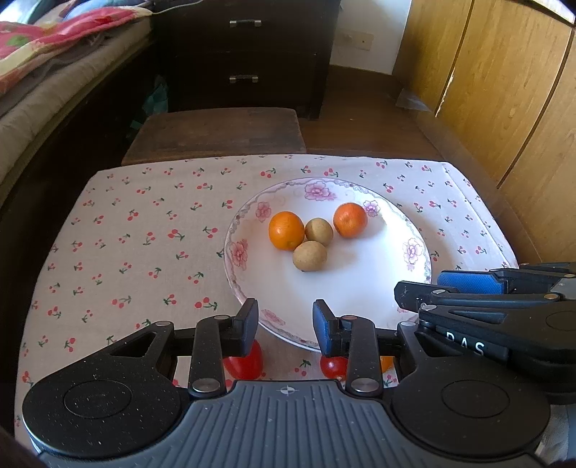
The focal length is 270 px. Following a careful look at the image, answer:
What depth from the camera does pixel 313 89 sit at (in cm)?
81.3

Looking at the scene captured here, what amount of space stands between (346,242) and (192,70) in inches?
30.64

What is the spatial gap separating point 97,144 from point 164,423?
52.8cm

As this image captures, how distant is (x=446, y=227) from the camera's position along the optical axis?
297 millimetres

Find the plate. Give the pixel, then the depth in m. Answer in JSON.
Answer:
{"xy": [360, 284], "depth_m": 0.238}

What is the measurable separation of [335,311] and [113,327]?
0.638 ft

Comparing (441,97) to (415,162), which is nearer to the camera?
(415,162)

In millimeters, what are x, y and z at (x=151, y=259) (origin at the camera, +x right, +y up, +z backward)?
(-133, -16, -240)

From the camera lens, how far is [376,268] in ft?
0.820

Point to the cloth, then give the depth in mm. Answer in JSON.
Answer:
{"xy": [126, 252], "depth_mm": 241}

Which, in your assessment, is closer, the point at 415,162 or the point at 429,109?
the point at 415,162

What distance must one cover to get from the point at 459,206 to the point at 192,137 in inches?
16.05

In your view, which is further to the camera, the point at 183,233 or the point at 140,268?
the point at 183,233

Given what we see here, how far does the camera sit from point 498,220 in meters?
0.637

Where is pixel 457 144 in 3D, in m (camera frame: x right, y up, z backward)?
(0.610, 0.353, -0.777)

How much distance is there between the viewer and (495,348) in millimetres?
62

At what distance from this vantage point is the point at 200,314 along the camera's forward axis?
212 millimetres

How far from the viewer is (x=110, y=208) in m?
0.275

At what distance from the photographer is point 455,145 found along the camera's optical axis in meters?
0.792
